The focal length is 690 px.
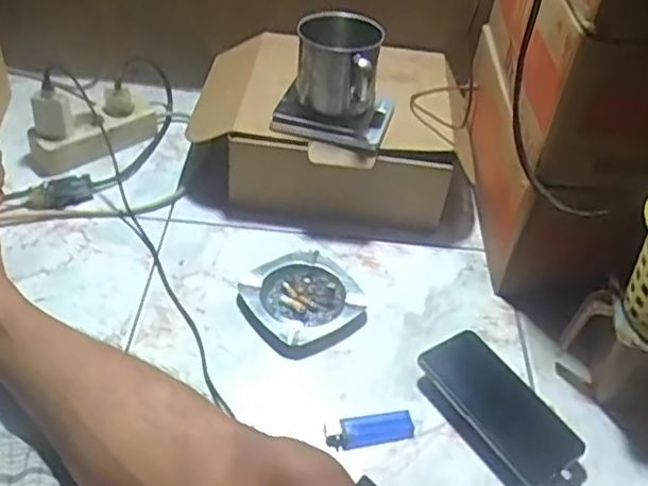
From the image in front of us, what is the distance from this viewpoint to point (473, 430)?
0.625 metres

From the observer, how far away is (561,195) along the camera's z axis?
68.4 centimetres

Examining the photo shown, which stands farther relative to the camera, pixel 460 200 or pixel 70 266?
pixel 460 200

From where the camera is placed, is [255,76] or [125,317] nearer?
[125,317]

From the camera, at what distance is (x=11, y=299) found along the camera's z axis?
0.629m

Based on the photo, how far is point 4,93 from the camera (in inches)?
35.49

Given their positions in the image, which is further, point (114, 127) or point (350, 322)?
point (114, 127)

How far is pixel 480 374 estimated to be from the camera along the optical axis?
0.647 m

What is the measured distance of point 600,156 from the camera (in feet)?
2.063

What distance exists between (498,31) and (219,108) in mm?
349

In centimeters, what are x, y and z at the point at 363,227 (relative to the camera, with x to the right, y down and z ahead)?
(4.7, -1.8, 81.4)

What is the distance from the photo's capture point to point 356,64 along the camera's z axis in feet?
2.348

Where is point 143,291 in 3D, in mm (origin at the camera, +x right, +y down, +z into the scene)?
(-188, 51, 725)

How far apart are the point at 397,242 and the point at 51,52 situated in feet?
1.834

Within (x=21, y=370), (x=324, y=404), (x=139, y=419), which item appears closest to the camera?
(x=139, y=419)

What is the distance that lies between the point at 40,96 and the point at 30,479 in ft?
1.531

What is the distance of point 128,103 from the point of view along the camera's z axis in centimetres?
88.4

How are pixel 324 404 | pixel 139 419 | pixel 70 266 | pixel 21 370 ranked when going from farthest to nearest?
pixel 70 266
pixel 324 404
pixel 21 370
pixel 139 419

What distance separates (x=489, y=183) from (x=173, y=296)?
40.2 cm

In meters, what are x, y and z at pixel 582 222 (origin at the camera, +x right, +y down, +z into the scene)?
(0.232, -0.019, 0.622)

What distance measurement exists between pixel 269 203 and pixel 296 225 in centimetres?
4.3

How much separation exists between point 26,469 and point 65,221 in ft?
1.064

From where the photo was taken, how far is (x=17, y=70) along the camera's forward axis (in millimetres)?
969
